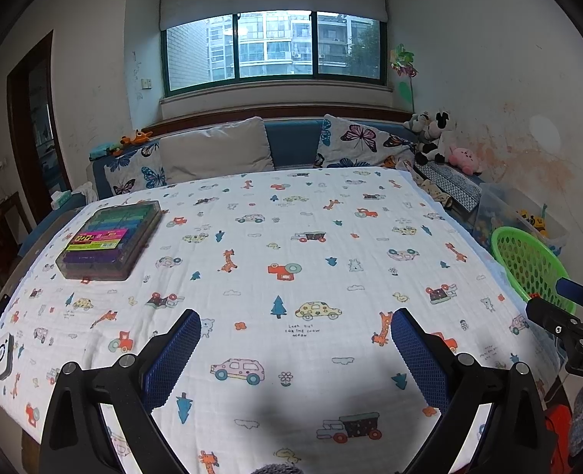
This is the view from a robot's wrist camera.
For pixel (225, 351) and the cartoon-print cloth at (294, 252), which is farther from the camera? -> cartoon-print cloth at (294, 252)
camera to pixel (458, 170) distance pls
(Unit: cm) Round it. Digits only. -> 104
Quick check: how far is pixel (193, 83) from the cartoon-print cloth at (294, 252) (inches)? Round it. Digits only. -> 84
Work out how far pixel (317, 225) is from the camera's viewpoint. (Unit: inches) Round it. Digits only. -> 16
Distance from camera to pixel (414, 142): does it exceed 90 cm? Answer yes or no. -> Yes.
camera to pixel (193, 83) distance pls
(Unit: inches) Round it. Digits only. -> 66
